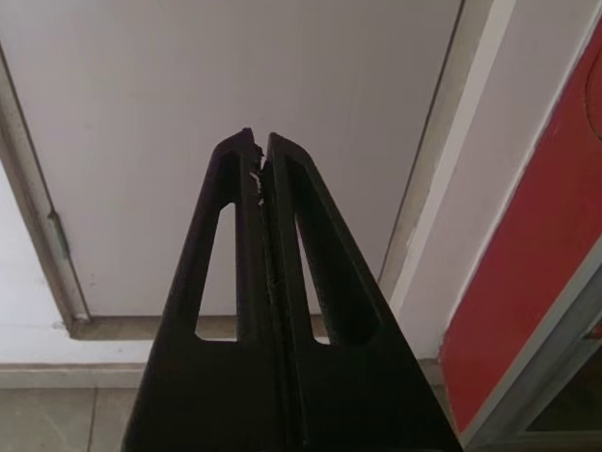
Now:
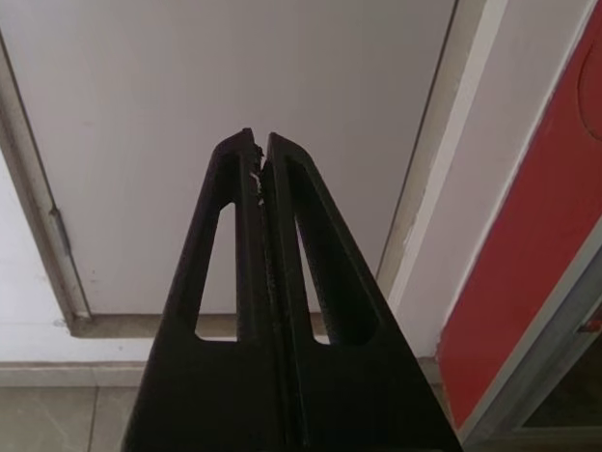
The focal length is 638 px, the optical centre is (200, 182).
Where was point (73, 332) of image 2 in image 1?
[72, 334]
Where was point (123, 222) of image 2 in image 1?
[123, 224]
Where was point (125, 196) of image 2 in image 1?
[125, 198]
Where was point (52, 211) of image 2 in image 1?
[51, 214]
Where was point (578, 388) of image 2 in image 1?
[582, 393]
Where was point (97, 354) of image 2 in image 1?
[97, 356]
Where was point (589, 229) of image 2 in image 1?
[597, 236]
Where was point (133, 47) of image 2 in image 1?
[132, 49]
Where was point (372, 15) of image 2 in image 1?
[376, 17]
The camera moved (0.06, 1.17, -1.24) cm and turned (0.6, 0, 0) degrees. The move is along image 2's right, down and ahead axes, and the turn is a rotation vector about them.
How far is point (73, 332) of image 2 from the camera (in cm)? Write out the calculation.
Match in image 1: (72, 334)
Lens distortion: small
Without the rotation = (72, 334) rotated by (-0.6, 0, 0) degrees = (72, 341)
Parallax in y = 341 − 332 = 9 px, too small to triangulate
Estimated depth ≈ 112.2 cm
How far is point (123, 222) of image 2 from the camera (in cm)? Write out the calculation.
Match in image 1: (123, 224)
Lens distortion: small
Without the rotation = (123, 224) rotated by (-0.6, 0, 0) degrees = (123, 231)
Parallax in y = 231 − 222 = 9 px, too small to triangulate
Estimated depth ≈ 94.4 cm
